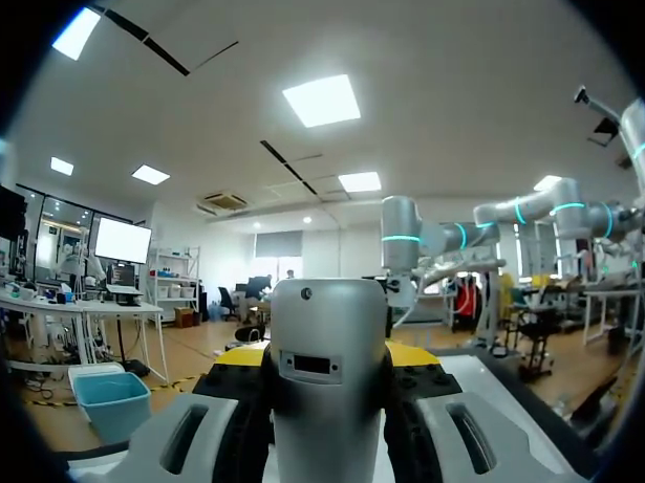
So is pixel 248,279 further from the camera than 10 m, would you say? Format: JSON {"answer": false}
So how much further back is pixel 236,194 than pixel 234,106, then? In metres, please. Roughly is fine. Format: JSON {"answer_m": 2.1}
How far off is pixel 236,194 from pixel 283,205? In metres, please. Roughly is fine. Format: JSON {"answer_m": 1.1}
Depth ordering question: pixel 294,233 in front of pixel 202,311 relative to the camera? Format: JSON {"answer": false}
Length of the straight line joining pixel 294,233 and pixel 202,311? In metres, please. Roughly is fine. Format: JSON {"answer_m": 3.0}
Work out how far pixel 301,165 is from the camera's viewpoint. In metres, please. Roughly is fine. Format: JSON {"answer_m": 3.0}
